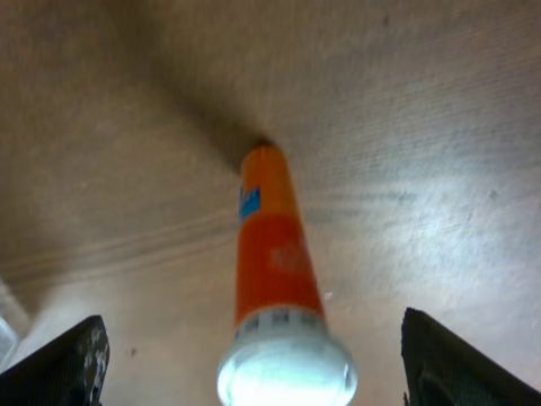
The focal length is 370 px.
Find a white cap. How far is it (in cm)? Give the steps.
Pixel: (286, 367)
Opposite edges: (220, 367), (354, 367)
Apparent size = 354 - 220 = 134 px
Actual size ≈ 3.3 cm
Distance from the camera = focal length * actual size / apparent size = 370 * 3.3 / 134 = 9.1 cm
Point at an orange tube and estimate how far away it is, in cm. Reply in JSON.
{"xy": [274, 276], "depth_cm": 10.9}
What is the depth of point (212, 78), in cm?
18.7
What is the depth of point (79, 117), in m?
0.198
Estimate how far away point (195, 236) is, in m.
0.233
